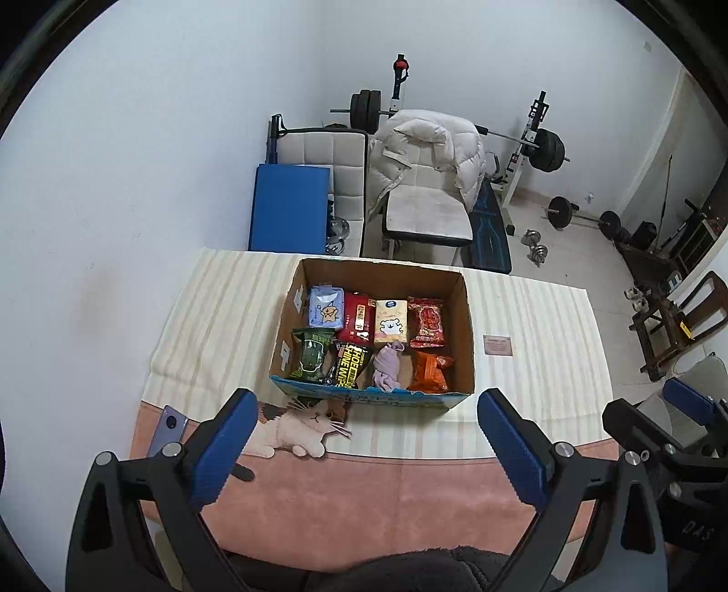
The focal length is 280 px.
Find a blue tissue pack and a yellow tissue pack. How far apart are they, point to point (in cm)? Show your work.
Blue tissue pack: at (326, 308), depth ≈ 58.2 cm
Yellow tissue pack: at (390, 321), depth ≈ 55.6 cm
Difference across the image ≈ 13.6 cm
Depth difference = 58.2 − 55.6 = 2.6 cm
Distance = √(difference across the image² + depth difference²) = √(13.6² + 2.6²) = 13.8 cm
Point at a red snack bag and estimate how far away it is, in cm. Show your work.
Position in the image: (427, 321)
Opposite edges: (408, 323), (441, 321)
Span in the image = √((441 − 408)² + (323 − 321)²) = 33 px
True span ≈ 7.2 cm
Distance from the camera = focal length × true span / span in the image = 280 × 7.2 / 33 = 61.1 cm
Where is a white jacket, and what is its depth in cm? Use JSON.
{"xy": [436, 125], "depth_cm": 112.7}
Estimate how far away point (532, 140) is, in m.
1.466
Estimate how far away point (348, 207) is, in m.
1.189
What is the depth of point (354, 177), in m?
1.084
